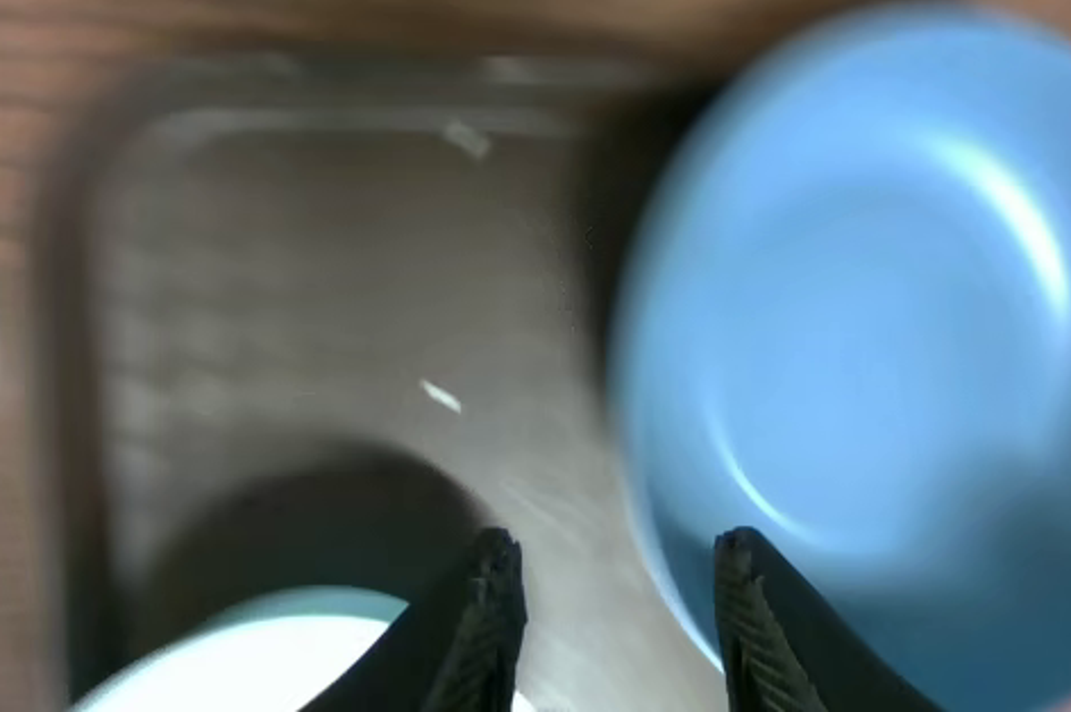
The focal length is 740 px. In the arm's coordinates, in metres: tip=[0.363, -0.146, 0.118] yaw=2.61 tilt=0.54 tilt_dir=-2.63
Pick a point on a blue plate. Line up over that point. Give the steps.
Blue plate: pixel (931, 373)
Where the gripper would land: (482, 424)
Offset right in the picture ≈ 0.151 m
Offset up in the picture ≈ 0.013 m
Picture right, in the arm's axes = (cos(yaw), sin(yaw)) = (cos(2.61), sin(2.61)) = (-0.862, 0.507)
Picture up, in the arm's axes = (-sin(yaw), cos(yaw)) = (-0.507, -0.862)
Move = offset right × picture right + offset up × picture up = 0.151 × (-0.862, 0.507) + 0.013 × (-0.507, -0.862) = (-0.137, 0.065) m
New position = tip + move = (0.363, -0.146) + (-0.137, 0.065) = (0.226, -0.081) m
Length of the move = √((-0.137)² + 0.065²) = 0.152 m
Lined up before the move (within 0.02 m)? 0.152 ≥ 0.02, so no
